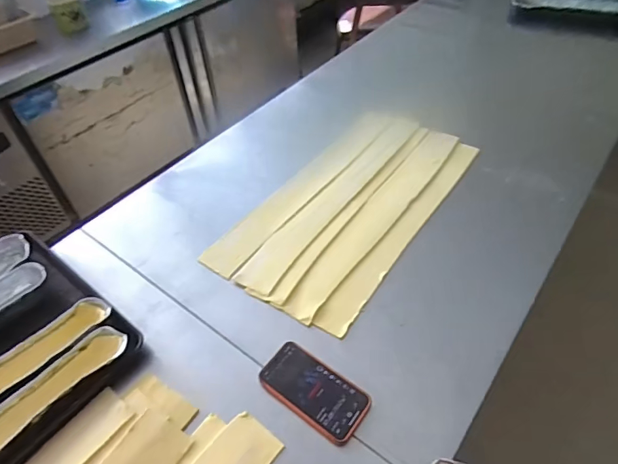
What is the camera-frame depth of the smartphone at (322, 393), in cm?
65.4
